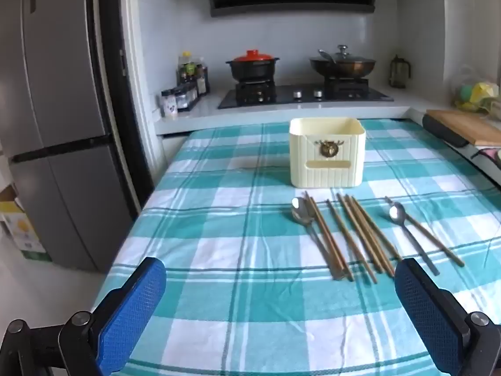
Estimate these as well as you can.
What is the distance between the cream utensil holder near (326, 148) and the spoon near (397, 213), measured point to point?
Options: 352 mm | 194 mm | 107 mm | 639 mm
194 mm
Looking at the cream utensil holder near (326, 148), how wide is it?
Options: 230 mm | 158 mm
158 mm
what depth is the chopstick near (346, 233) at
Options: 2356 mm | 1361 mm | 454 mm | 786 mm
454 mm
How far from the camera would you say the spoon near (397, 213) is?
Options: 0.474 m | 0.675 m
0.474 m
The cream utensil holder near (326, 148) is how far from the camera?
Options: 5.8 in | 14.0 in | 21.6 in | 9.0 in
21.6 in
